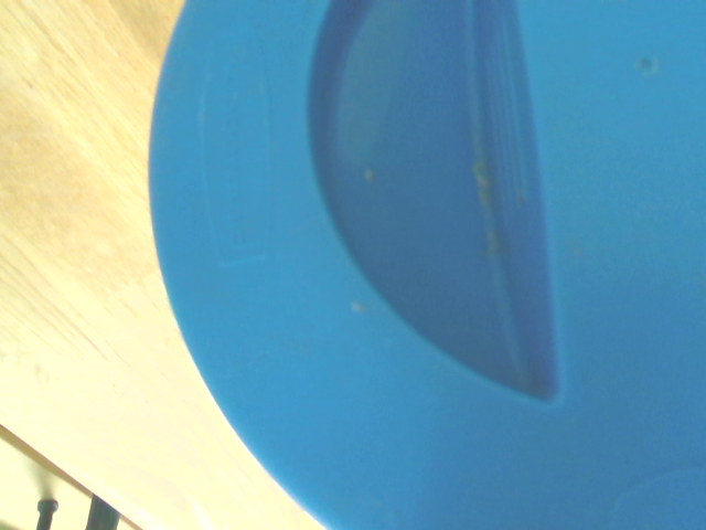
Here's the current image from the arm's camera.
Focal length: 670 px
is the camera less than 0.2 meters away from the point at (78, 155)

No

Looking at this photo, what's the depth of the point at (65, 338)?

36.7 centimeters

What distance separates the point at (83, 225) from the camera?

33.3 centimeters

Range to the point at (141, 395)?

40.2 centimeters

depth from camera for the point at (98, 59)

29.3 centimeters

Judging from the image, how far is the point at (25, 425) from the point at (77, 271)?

12.2 centimeters

